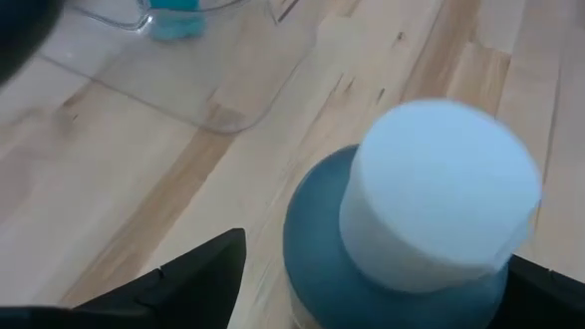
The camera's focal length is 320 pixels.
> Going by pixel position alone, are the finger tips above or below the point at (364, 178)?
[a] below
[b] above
a
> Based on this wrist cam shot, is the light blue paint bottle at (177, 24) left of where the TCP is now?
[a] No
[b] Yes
b
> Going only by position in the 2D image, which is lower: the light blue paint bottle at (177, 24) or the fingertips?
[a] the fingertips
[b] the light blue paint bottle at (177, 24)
a
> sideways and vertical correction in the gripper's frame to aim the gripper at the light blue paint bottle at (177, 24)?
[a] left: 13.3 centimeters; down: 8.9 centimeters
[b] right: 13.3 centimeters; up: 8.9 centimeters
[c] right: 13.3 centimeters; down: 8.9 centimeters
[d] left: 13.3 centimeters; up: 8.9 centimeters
d
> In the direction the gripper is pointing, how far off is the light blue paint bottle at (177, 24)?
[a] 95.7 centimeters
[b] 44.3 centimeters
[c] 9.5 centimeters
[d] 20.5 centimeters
d
